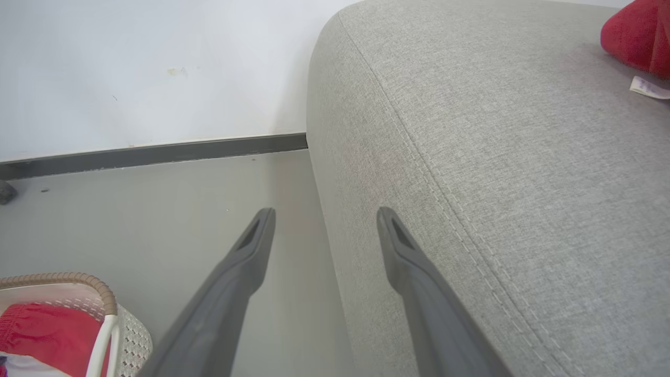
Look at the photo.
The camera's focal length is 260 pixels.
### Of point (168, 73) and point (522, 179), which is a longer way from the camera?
point (168, 73)

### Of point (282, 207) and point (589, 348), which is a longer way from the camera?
point (282, 207)

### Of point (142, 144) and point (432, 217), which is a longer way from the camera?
point (142, 144)

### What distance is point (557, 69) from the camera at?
approximately 191 mm

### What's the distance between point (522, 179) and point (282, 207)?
approximately 452 mm

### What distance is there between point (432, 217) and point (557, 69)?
approximately 168 mm

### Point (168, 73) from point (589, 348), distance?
approximately 614 mm

